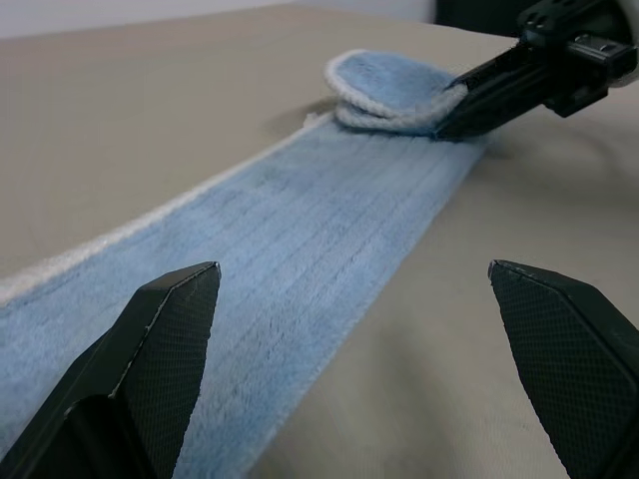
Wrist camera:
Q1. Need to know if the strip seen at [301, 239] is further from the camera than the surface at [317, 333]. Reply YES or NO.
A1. YES

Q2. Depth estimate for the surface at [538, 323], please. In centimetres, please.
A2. 8.2

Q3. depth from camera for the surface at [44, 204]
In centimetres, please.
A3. 19.1

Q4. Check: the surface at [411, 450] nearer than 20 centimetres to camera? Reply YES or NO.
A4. YES

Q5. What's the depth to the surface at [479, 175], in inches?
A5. 9.0

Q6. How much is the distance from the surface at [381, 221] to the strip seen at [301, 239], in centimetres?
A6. 4.2

